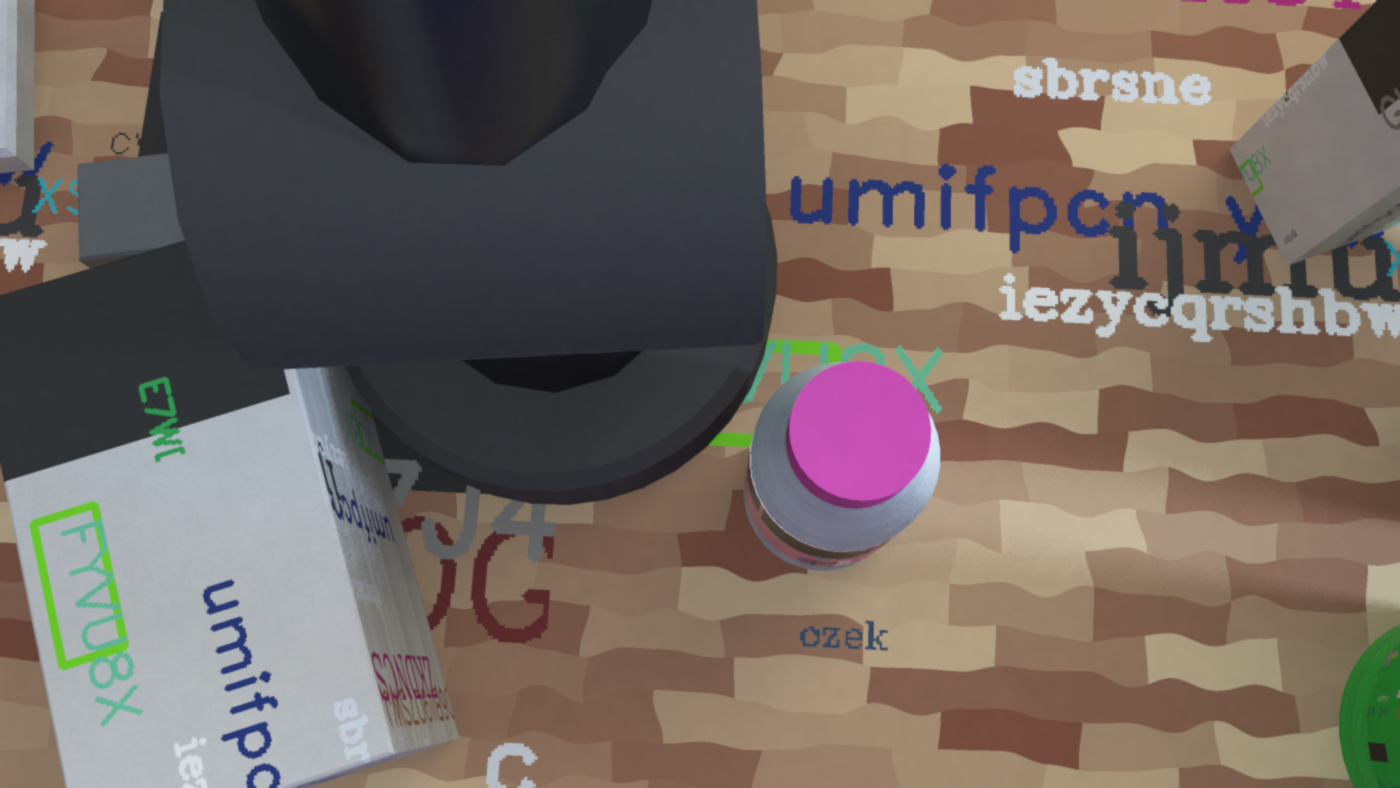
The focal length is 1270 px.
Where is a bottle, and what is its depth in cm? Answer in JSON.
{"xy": [839, 464], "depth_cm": 26.6}
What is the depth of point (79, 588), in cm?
27.7
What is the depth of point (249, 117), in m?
0.210
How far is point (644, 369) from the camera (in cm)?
32.8
